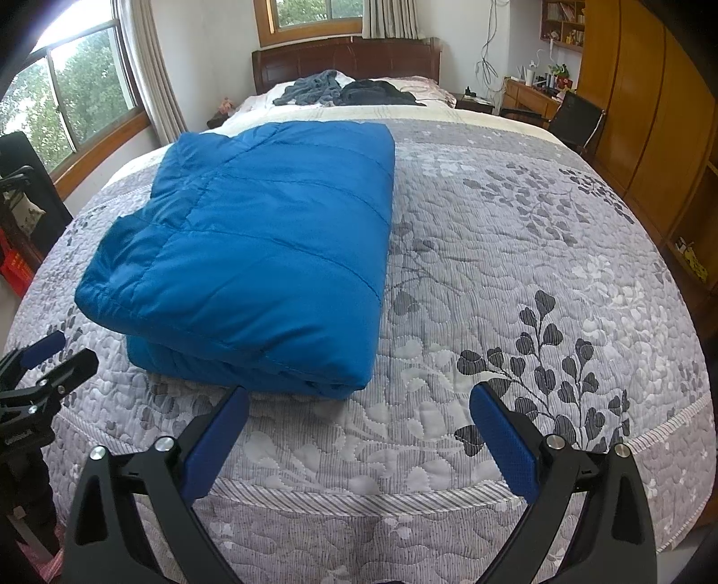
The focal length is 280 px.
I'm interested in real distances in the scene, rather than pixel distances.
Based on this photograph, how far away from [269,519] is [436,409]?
0.15 m

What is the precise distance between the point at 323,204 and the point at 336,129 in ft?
0.44

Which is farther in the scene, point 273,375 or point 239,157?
point 239,157

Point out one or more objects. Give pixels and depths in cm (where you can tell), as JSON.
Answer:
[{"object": "wooden headboard", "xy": [346, 59]}, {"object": "dark garment", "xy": [377, 92], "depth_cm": 68.2}, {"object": "grey garment", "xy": [314, 88], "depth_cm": 177.6}]

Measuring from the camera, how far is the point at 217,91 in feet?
6.69

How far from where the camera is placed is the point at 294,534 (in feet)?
0.46

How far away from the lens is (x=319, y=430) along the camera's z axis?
0.605 ft

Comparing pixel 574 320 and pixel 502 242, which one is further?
pixel 502 242

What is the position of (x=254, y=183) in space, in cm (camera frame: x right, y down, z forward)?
(-7.6, -8.8, 17.3)

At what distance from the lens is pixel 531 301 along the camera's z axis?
0.23 metres

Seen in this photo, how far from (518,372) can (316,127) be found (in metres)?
0.30

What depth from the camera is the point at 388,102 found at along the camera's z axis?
2.278 ft

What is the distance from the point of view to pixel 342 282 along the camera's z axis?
0.499ft

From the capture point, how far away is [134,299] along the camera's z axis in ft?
0.38

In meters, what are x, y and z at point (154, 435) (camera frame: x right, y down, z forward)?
(-0.171, 0.107, 0.163)

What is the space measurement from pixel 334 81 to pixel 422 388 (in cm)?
267.1

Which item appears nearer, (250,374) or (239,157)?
(250,374)

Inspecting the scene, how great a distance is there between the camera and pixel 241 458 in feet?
0.56
